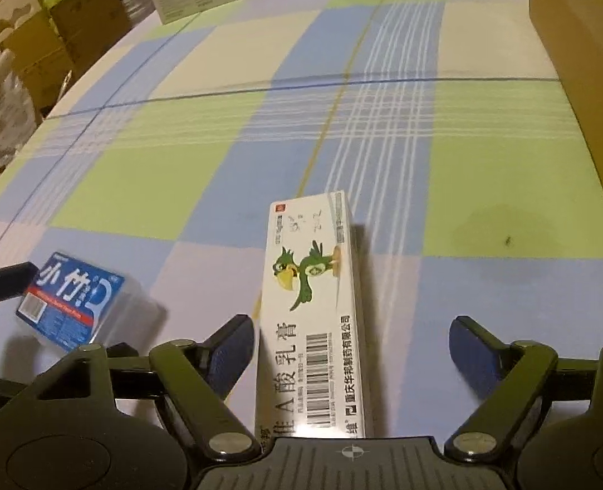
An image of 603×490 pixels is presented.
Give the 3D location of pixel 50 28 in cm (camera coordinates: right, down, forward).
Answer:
(-76.5, -61.3, 94.6)

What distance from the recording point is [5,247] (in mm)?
313

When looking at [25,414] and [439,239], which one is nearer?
[25,414]

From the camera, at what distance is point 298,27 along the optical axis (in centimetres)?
42.8

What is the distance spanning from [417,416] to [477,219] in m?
0.11

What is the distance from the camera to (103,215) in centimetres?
29.6

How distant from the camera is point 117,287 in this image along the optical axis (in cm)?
19.5

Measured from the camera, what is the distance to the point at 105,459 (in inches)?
2.05

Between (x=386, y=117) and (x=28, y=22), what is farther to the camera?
(x=28, y=22)

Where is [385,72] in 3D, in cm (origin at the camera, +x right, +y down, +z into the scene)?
(6.8, -14.4, 32.2)

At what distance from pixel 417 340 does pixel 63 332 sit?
17.3cm

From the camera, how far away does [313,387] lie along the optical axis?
150 mm

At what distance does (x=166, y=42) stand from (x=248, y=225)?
0.41 meters

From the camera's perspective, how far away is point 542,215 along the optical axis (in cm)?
19.6

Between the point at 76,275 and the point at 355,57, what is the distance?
292 millimetres

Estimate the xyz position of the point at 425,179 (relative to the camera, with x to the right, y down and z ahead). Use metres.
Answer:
(0.072, -0.039, 0.235)

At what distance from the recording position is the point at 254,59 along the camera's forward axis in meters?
0.40

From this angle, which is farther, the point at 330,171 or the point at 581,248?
the point at 330,171

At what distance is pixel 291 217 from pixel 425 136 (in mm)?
118

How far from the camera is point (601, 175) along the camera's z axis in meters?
0.19

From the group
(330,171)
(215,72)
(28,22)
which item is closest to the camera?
(330,171)

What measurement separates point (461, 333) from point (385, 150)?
16.5cm

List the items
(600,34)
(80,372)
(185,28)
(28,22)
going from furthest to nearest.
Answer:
(28,22), (185,28), (600,34), (80,372)
